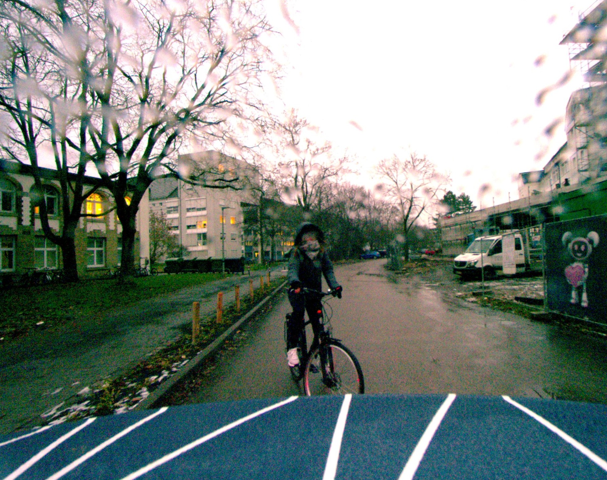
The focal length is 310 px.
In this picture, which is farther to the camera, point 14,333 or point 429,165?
point 429,165

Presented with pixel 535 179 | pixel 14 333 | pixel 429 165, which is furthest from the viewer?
pixel 535 179

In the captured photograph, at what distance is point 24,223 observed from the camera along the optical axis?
2256 centimetres

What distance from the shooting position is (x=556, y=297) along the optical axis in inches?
210

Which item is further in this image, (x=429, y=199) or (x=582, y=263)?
(x=429, y=199)

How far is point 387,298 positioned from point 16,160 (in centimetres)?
2008

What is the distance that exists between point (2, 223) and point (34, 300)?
491 inches

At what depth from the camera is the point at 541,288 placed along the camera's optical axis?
19.5ft

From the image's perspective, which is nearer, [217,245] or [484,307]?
[484,307]

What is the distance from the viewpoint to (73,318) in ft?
28.8

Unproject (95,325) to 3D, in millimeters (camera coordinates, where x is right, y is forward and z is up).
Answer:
(-4712, 8007, -1985)

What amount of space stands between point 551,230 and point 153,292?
543 inches

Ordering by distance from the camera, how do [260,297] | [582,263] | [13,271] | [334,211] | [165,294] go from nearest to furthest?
[582,263]
[260,297]
[165,294]
[13,271]
[334,211]

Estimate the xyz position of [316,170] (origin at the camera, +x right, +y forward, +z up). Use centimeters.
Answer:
(145, 2672, 603)

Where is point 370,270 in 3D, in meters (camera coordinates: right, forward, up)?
(5.56, 24.14, -2.48)

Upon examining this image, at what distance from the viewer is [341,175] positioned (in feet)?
88.8

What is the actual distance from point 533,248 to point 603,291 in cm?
204

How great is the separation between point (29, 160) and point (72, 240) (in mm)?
4602

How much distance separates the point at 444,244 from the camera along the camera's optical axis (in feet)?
145

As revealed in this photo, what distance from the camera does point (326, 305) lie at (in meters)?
3.14

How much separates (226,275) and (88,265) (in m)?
11.5

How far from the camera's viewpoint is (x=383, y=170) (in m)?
28.3

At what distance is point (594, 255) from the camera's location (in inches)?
177
